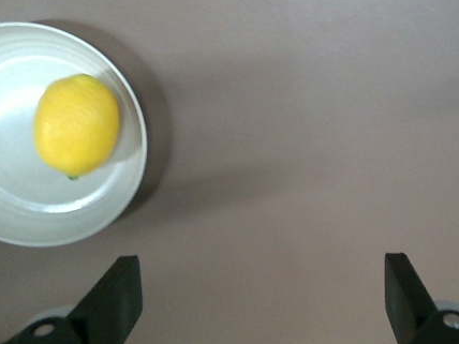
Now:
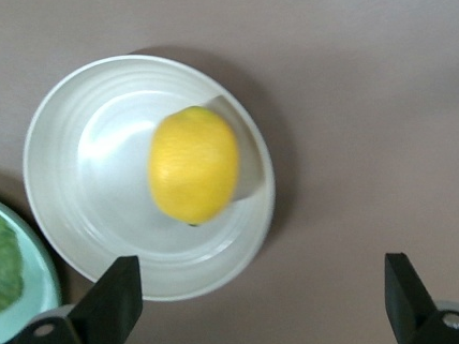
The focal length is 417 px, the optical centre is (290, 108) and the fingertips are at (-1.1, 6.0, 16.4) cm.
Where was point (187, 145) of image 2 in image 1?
[71, 105]
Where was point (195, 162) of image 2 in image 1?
[77, 119]
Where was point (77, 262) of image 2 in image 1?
out of view
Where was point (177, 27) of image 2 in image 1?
[77, 5]
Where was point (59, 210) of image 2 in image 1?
out of view
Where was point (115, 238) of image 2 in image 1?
out of view
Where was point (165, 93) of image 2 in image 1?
[60, 61]
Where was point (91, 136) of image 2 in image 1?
out of view
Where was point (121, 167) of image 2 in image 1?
[10, 124]
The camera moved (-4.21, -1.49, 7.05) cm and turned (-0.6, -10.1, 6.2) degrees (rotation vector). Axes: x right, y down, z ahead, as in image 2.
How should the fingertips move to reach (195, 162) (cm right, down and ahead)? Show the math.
Match in image 1: (77, 119)
Lens distortion: small, but the point shifts too little to triangulate reliably
Estimated depth ~ 27.0 cm
Right of the camera = (x - centre x) * depth / focal length = (195 - 290) * 27.0 / 417 = -6.2 cm
Down from the camera = (y - centre y) * depth / focal length = (162 - 108) * 27.0 / 417 = 3.5 cm
Offset = (right, down, depth) - fingertips = (-6.2, 3.5, 27.0) - (-1.1, 6.0, 16.4) = (-5.1, -2.5, 10.6) cm
If I closed now, would that point be between the fingertips? no
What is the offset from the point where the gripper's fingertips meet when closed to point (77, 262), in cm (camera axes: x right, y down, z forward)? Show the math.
Match in image 1: out of view, so can't triangulate
Estimated depth ~ 33.6 cm
Right of the camera ~ -17.4 cm
Down from the camera ~ 12.5 cm
Offset = (right, down, depth) - fingertips = (-17.4, 12.5, 33.6) - (-1.1, 6.0, 16.4) = (-16.3, 6.5, 17.2) cm
If I closed now, would that point be between the fingertips? no
